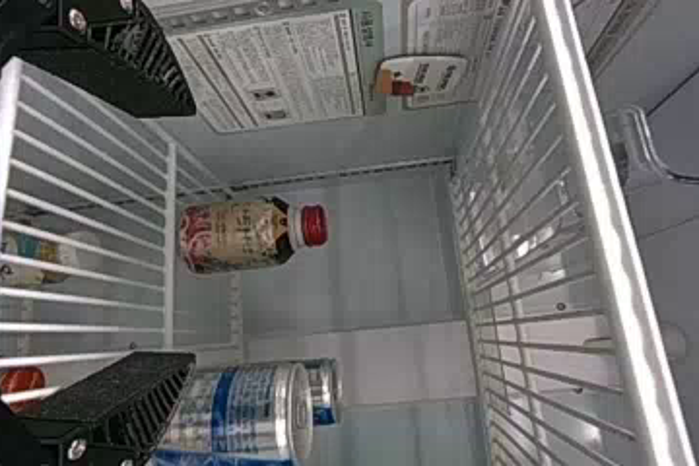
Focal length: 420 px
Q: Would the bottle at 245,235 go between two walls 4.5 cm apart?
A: No.
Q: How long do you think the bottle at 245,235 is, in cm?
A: I'd guess 13.0 cm.
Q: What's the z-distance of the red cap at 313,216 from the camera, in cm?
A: The camera is 37.7 cm from the red cap at 313,216.
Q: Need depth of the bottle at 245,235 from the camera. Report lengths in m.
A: The bottle at 245,235 sits about 0.366 m away.
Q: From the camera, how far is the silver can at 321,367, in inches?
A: About 13.4 in from the camera.
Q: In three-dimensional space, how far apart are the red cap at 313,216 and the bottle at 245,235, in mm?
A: Somewhere around 61 mm.
